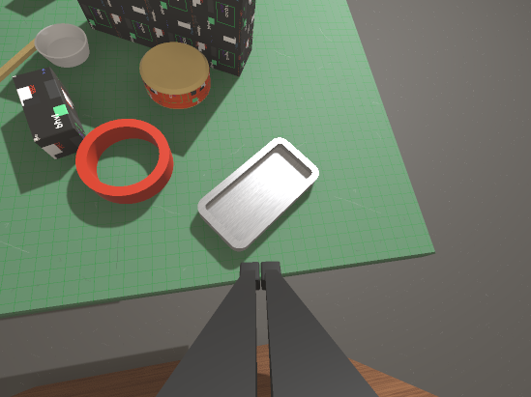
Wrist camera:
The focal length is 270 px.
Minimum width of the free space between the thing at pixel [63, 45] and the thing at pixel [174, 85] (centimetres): 8
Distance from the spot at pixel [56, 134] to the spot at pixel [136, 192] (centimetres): 10
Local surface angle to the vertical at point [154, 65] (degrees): 90
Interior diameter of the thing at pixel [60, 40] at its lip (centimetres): 6
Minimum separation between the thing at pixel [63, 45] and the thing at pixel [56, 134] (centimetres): 3
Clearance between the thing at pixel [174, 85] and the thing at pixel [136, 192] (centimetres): 4
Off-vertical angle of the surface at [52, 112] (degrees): 90
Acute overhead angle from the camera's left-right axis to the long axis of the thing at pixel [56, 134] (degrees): 61
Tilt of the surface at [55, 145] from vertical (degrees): 0
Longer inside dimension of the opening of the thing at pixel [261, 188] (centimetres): 13
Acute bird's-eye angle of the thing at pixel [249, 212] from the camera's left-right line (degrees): 46
